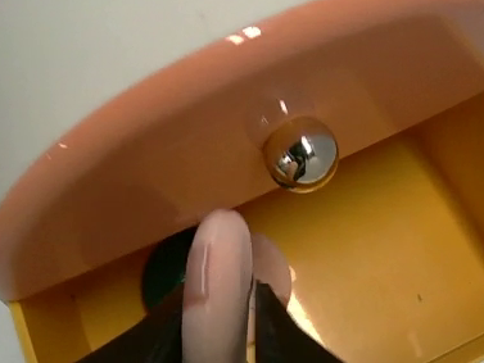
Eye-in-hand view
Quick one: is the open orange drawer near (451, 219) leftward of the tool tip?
no

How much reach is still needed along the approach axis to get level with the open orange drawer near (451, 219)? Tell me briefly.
Something like 3.8 inches.

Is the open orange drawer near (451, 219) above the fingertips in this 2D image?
Yes.

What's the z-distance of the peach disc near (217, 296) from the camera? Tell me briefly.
Somewhere near 4.2 inches.

